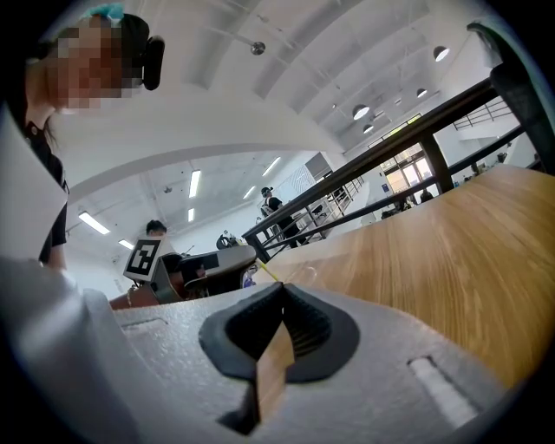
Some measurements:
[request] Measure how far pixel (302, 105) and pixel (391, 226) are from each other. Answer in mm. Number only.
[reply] 4851
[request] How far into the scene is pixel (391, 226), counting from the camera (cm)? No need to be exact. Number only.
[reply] 36
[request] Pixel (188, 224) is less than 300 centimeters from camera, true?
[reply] no
